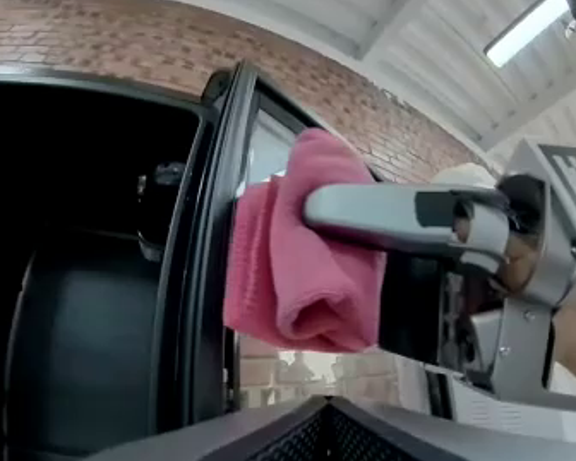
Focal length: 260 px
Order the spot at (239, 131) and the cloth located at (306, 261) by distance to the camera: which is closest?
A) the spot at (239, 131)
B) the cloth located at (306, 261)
B
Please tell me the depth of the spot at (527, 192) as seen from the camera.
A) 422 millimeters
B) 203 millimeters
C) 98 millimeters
C
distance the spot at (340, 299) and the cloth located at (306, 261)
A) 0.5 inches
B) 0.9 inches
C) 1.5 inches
B
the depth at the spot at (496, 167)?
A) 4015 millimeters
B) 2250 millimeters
B
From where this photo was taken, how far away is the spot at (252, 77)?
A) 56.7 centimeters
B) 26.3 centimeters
B
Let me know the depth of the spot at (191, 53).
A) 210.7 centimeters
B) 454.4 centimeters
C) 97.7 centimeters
C
